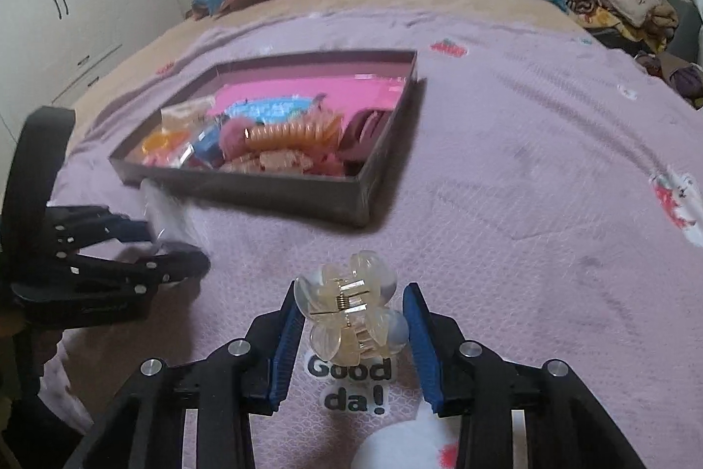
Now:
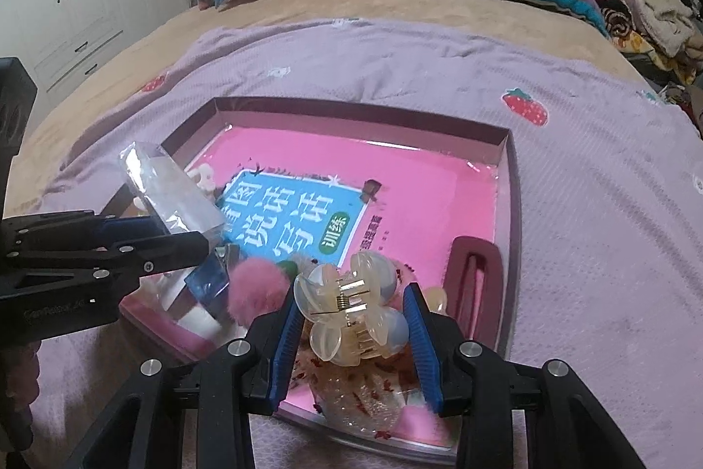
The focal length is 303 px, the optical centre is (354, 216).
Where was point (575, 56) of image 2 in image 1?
[517, 20]
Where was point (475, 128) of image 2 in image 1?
[393, 54]
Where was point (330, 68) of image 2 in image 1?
[301, 42]
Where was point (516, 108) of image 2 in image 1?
[439, 48]
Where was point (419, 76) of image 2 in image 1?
[367, 40]
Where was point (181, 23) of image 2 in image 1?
[178, 32]
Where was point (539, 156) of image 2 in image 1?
[450, 71]
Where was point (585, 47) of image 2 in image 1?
[532, 15]
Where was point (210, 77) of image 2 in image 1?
[210, 59]
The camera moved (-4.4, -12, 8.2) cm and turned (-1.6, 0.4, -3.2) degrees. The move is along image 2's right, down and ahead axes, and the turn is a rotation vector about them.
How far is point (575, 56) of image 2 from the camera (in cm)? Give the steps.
In image 1: (517, 20)
Lens distortion: too large to triangulate
Estimated depth ≈ 40.5 cm
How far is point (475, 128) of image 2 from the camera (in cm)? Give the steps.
In image 1: (393, 54)
Lens distortion: too large to triangulate
Estimated depth ≈ 22.2 cm
